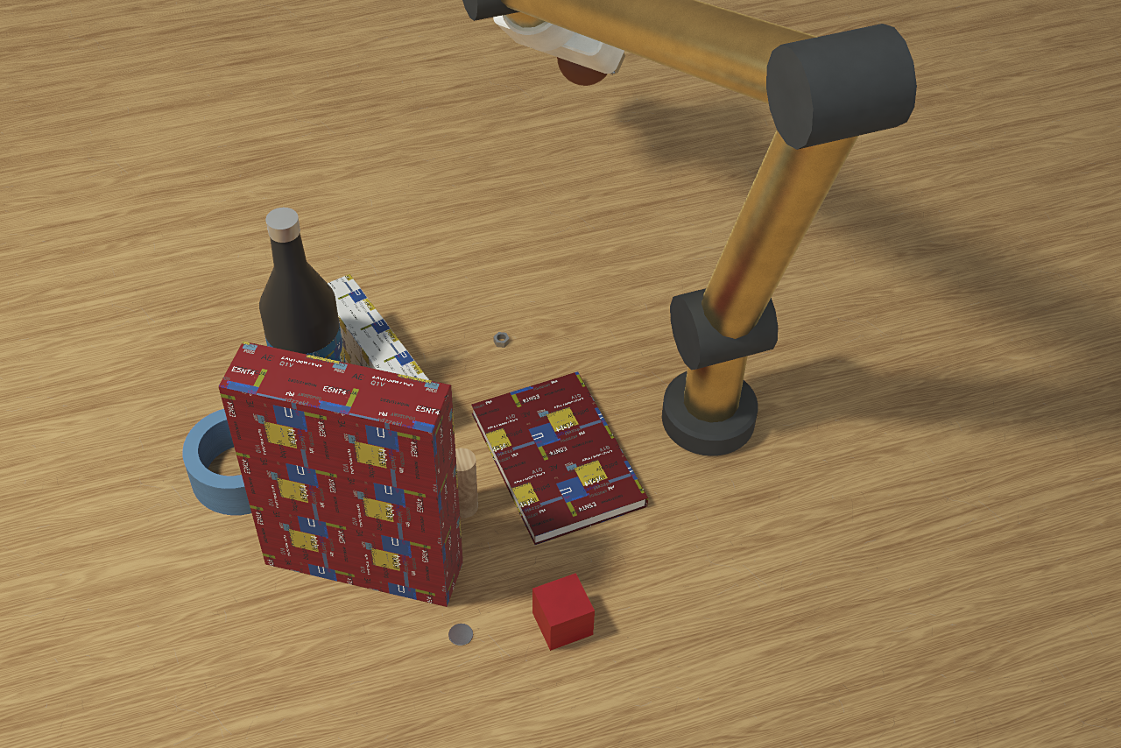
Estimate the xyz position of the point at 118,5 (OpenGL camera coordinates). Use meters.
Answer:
(-0.638, 0.532, -2.031)

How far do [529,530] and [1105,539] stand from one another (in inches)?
23.58

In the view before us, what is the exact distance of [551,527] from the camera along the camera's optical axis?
1439 mm

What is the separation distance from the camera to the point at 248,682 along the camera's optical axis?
52.73 inches

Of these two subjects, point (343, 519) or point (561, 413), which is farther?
point (561, 413)

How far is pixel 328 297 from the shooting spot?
139.6 cm

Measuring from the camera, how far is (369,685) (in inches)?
52.75

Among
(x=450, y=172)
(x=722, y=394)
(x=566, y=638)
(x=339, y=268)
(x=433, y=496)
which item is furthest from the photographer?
(x=450, y=172)

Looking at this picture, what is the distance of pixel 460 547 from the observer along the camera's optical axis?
1400 millimetres

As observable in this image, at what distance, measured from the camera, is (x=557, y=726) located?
1316mm

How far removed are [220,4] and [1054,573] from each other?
1.378 m

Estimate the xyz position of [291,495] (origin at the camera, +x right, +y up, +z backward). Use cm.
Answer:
(-25.1, -11.3, -131.2)

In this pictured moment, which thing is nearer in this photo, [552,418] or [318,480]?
[318,480]

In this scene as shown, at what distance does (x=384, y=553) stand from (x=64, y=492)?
1.241 ft

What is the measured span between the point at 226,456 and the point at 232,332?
180 millimetres

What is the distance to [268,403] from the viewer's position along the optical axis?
3.966 feet

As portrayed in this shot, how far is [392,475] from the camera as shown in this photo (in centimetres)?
124.3
